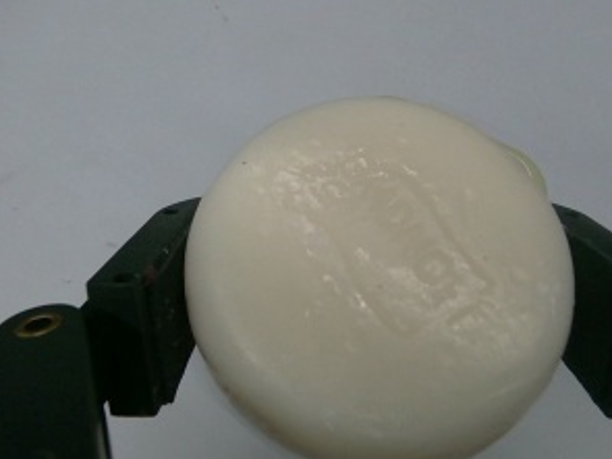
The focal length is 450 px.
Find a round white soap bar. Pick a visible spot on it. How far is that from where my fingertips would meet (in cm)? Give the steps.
Where the fingertips would meet: pixel (362, 237), depth ≈ 11.2 cm
Round white soap bar: pixel (378, 264), depth ≈ 6.8 cm
Forward = object depth − fingertip depth = 6.8 − 11.2 = -4.4 cm
Right of the fingertips ≈ -0.1 cm
Down from the fingertips ≈ 0.2 cm
Straight-line distance = √(forward² + right² + down²) = √((-4.4)² + (-0.1)² + 0.2²) = 4.4 cm
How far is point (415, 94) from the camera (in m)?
0.235
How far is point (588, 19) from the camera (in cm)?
25.9
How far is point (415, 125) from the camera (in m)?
0.080
